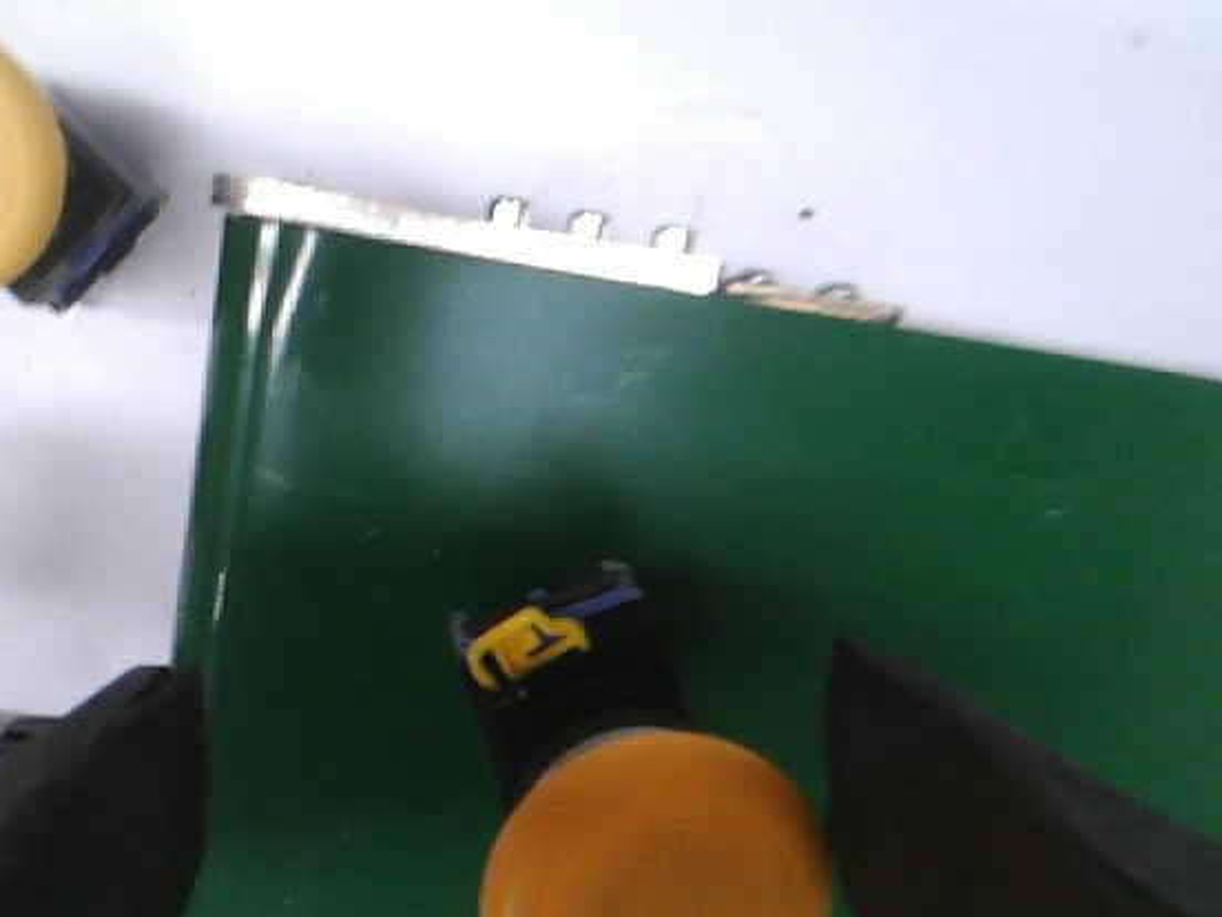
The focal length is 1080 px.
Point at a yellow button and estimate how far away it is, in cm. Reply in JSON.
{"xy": [658, 898], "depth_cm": 11.0}
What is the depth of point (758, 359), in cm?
17.7
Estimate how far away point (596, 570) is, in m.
0.182
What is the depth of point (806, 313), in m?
0.176
